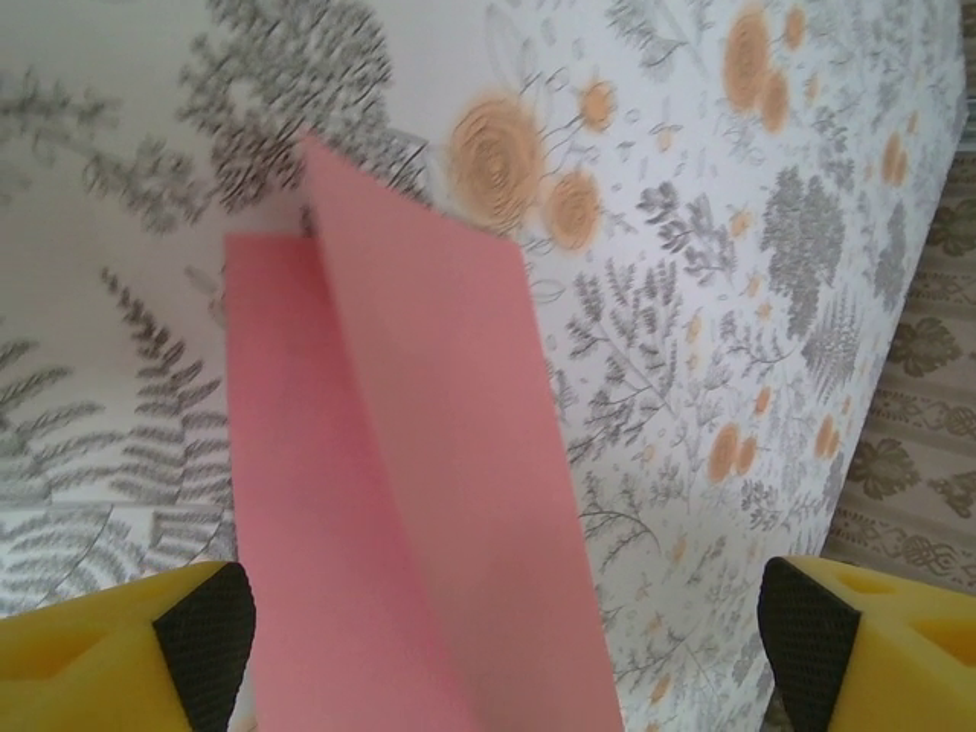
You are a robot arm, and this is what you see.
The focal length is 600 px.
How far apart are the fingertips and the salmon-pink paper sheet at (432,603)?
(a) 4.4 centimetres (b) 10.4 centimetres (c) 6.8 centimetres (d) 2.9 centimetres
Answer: b
